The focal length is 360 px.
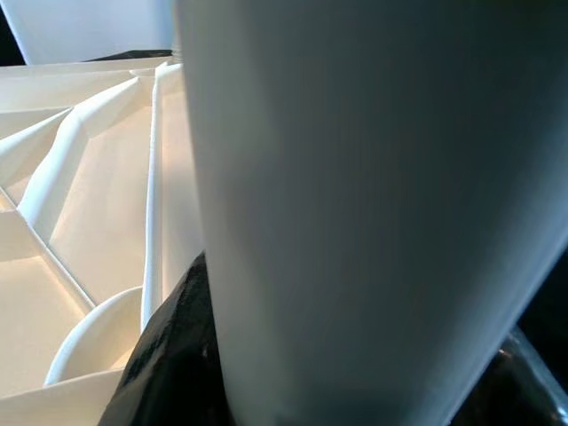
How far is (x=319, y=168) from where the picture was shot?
4.5 centimetres

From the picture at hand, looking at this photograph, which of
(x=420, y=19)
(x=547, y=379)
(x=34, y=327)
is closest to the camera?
(x=420, y=19)

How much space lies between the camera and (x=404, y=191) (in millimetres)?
45

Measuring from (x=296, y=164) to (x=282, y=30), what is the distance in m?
0.016

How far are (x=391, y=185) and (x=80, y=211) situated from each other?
8.17 inches

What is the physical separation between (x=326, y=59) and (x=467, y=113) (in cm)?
1.8

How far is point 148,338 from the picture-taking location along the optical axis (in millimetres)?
61

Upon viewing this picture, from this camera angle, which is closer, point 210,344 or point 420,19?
point 420,19

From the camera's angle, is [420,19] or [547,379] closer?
[420,19]

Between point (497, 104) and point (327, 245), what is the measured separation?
0.027 meters

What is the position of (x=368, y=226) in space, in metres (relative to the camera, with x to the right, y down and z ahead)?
(0.011, 0.002, 0.047)

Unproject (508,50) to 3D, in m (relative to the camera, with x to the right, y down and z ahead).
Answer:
(0.025, -0.017, 0.039)

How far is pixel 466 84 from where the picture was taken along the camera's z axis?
4.0cm

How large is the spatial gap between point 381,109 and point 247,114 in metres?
0.016

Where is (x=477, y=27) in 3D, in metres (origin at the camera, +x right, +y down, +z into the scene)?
(0.021, -0.020, 0.038)

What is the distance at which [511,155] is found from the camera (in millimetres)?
44

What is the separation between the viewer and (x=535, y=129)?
42mm

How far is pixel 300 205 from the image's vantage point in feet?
0.155

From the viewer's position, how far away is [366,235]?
4.8 cm

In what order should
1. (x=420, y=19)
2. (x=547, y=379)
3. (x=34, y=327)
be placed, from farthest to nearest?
(x=34, y=327) → (x=547, y=379) → (x=420, y=19)

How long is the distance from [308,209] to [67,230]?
0.600 feet

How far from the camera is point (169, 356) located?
0.188 ft
